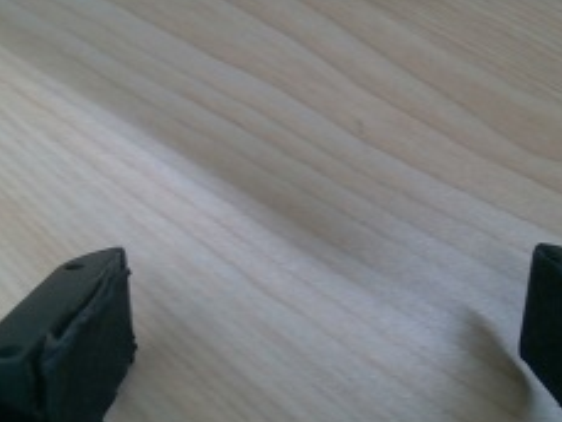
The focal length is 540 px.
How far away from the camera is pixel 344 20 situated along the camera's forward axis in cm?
14.8

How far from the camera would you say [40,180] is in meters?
0.122

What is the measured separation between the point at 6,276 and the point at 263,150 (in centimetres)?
6.2

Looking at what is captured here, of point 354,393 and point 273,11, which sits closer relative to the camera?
point 354,393

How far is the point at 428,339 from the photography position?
0.106 meters

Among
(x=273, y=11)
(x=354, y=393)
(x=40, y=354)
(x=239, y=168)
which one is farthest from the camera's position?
(x=273, y=11)

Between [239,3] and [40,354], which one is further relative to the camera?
[239,3]

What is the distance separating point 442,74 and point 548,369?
82 mm

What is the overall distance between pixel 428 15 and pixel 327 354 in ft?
0.324

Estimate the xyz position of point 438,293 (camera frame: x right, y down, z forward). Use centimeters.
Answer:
(3.3, 1.7, 11.1)

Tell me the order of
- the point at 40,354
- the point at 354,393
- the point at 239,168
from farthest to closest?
1. the point at 239,168
2. the point at 354,393
3. the point at 40,354

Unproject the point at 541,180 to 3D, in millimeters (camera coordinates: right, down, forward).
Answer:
(61, -7, 125)

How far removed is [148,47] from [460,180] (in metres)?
0.086

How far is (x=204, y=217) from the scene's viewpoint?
11.8 cm

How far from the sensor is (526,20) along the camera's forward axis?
5.88 inches

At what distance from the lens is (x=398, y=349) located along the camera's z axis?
4.14 inches

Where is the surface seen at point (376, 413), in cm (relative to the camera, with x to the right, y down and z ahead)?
(1.8, 3.9, 9.9)

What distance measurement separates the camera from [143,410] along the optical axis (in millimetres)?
99

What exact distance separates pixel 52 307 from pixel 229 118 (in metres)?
0.073

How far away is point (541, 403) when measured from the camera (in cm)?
10.1

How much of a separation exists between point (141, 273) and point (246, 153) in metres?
0.037

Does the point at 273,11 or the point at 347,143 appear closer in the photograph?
the point at 347,143

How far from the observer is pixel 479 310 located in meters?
0.110
